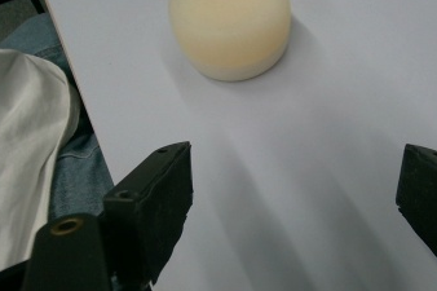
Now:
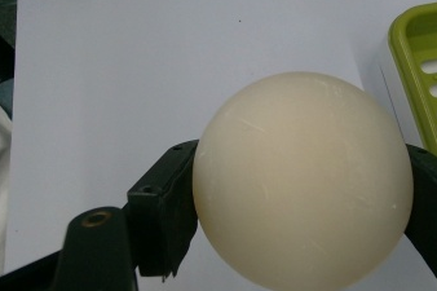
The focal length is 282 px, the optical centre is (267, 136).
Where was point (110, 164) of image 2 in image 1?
out of view
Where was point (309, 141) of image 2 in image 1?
out of view
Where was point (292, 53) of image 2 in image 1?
out of view
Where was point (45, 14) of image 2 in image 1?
out of view
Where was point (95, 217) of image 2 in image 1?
on the gripper
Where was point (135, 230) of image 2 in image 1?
on the gripper
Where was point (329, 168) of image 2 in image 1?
out of view
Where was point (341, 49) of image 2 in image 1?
out of view
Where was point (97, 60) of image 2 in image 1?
out of view
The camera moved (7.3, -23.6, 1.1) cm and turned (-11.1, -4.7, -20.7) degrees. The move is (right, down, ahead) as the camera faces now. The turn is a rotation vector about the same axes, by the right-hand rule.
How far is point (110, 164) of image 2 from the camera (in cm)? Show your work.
In image 1: out of view, so can't triangulate
Depth ≈ 18.7 cm
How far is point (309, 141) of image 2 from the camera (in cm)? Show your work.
In image 1: out of view, so can't triangulate
Depth ≈ 7.2 cm
